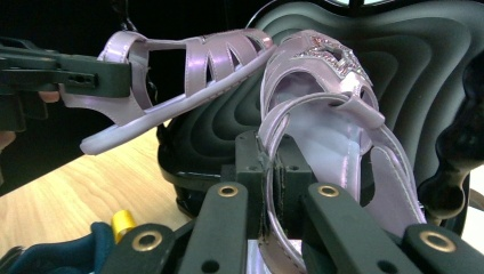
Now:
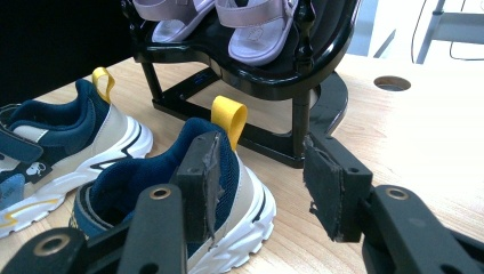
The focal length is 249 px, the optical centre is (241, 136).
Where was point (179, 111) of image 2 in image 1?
hidden
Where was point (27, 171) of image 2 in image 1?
out of view
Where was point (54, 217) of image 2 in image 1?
out of view
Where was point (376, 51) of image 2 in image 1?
hidden
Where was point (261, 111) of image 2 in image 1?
hidden
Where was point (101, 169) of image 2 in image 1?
out of view
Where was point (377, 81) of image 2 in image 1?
hidden
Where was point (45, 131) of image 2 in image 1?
out of view
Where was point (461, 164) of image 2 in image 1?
out of view
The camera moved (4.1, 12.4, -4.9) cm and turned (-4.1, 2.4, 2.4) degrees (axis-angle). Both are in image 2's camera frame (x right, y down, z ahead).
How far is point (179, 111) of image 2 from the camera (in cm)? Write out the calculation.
Same point in image 1: hidden, so can't triangulate
Depth by eye ≈ 36.0 cm
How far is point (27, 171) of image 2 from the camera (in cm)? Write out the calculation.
Same point in image 1: out of view, so can't triangulate
Depth by eye ≈ 23.2 cm
